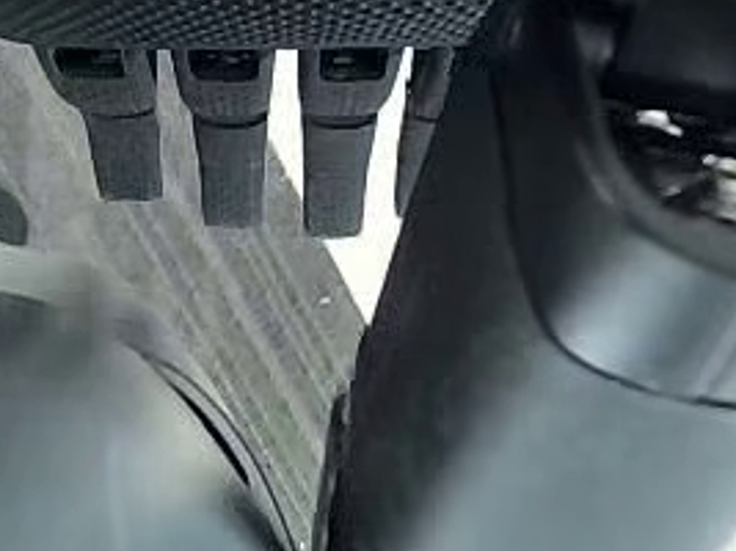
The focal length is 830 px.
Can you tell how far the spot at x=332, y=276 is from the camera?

Approximately 65.5 centimetres

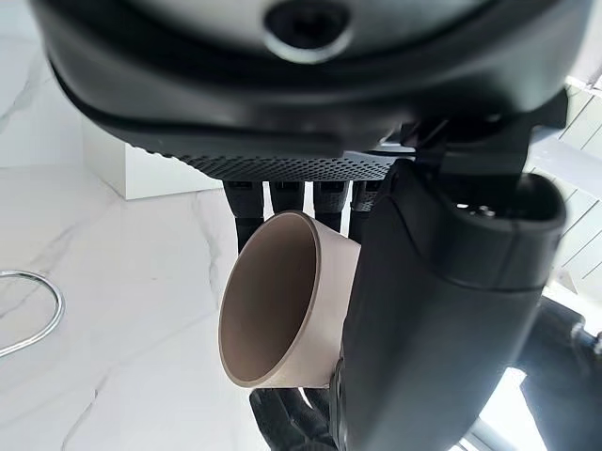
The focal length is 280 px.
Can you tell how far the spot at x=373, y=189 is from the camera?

Approximately 13.7 centimetres

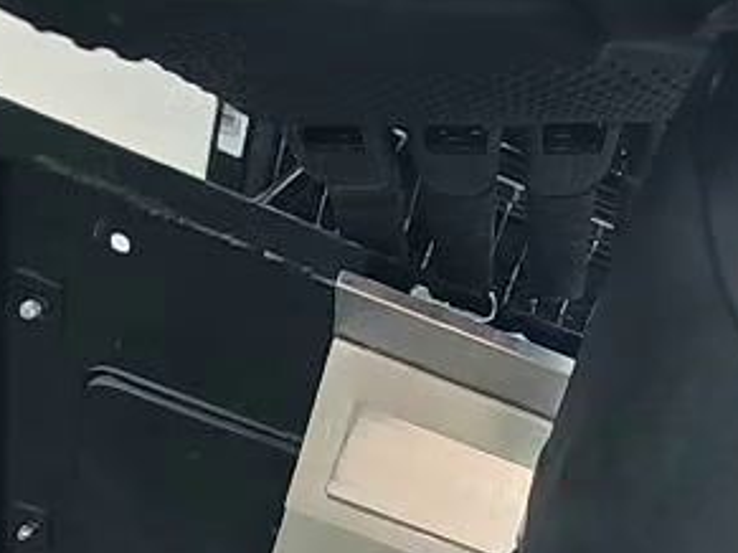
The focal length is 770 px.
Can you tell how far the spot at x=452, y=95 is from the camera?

Approximately 7.5 centimetres

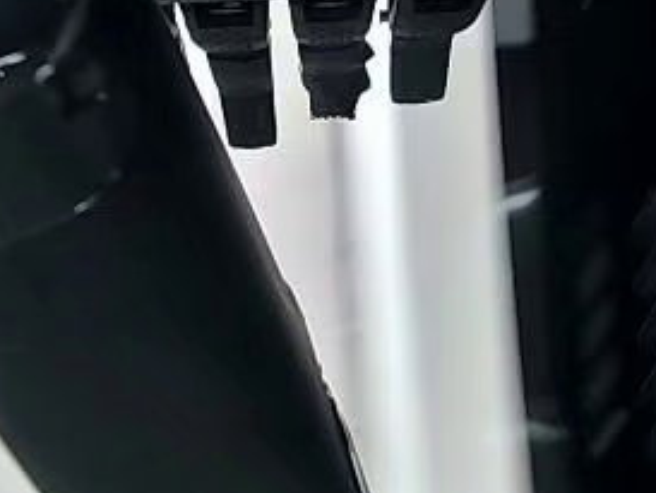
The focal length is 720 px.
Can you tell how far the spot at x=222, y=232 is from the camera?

Approximately 6.6 centimetres

